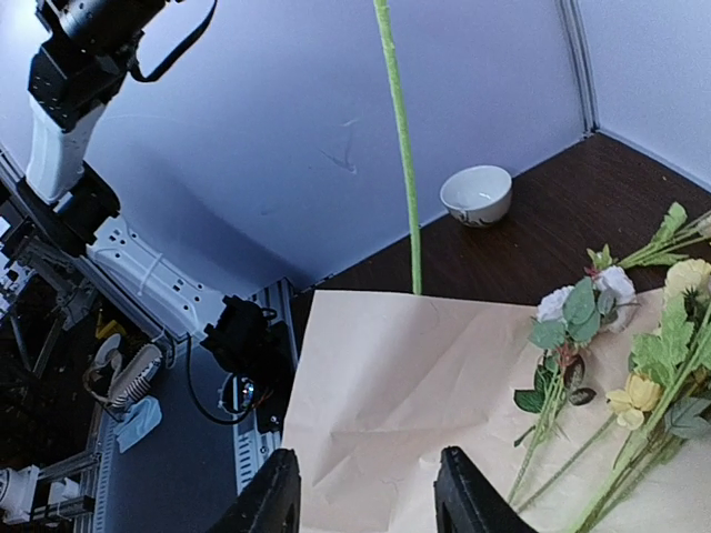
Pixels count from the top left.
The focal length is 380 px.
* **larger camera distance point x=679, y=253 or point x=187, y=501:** point x=187, y=501
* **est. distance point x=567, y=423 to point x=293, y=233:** 0.536 metres
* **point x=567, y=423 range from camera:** 0.327 metres
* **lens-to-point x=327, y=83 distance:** 0.543 metres
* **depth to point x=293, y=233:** 0.681 metres
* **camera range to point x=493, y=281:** 0.505 metres
